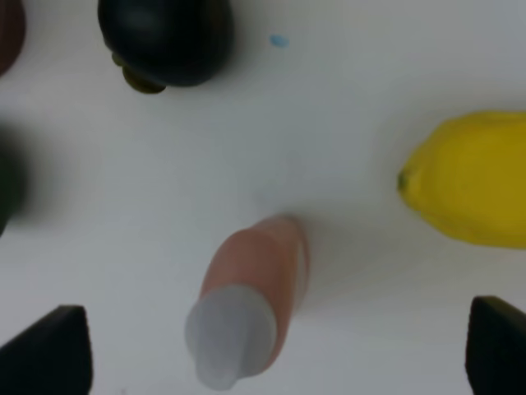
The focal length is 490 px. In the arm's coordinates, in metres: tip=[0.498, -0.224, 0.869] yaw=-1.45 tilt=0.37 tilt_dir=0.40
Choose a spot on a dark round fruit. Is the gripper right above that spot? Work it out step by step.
Dark round fruit: pixel (164, 42)
Going straight down, the gripper lands at: (294, 274)
Error right in the image ≈ -0.055 m
Error up in the image ≈ 0.094 m
Image right, in the arm's axes = (cos(yaw), sin(yaw)) = (cos(-1.45), sin(-1.45)) = (0.121, -0.993)
Image up, in the arm's axes = (-sin(yaw), cos(yaw)) = (0.993, 0.121)
Move = error right × image right + error up × image up = -0.055 × (0.121, -0.993) + 0.094 × (0.993, 0.121) = (0.087, 0.066) m
Goal = tip + move = (0.498, -0.224) + (0.087, 0.066) = (0.585, -0.158) m
Length of the move = √(0.087² + 0.066²) = 0.109 m
Lined up (within 0.02 m)? 0.109 ≥ 0.02, so no
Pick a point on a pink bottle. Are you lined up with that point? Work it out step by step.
Pink bottle: pixel (246, 304)
Going straight down, the gripper lands at: (294, 274)
Error right in the image ≈ -0.015 m
Error up in the image ≈ -0.004 m
Image right, in the arm's axes = (cos(yaw), sin(yaw)) = (cos(-1.45), sin(-1.45)) = (0.121, -0.993)
Image up, in the arm's axes = (-sin(yaw), cos(yaw)) = (0.993, 0.121)
Move = error right × image right + error up × image up = -0.015 × (0.121, -0.993) + (-0.004) × (0.993, 0.121) = (-0.006, 0.014) m
Goal = tip + move = (0.498, -0.224) + (-0.006, 0.014) = (0.492, -0.210) m
Length of the move = √((-0.006)² + 0.014²) = 0.015 m
Lined up (within 0.02 m)? 0.015 < 0.02, so yes
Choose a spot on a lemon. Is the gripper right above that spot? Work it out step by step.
Lemon: pixel (473, 176)
Going straight down, the gripper lands at: (294, 274)
Error right in the image ≈ 0.072 m
Error up in the image ≈ 0.038 m
Image right, in the arm's axes = (cos(yaw), sin(yaw)) = (cos(-1.45), sin(-1.45)) = (0.121, -0.993)
Image up, in the arm's axes = (-sin(yaw), cos(yaw)) = (0.993, 0.121)
Move = error right × image right + error up × image up = 0.072 × (0.121, -0.993) + 0.038 × (0.993, 0.121) = (0.046, -0.067) m
Goal = tip + move = (0.498, -0.224) + (0.046, -0.067) = (0.544, -0.291) m
Length of the move = √(0.046² + (-0.067)²) = 0.081 m
Lined up (within 0.02 m)? 0.081 ≥ 0.02, so no
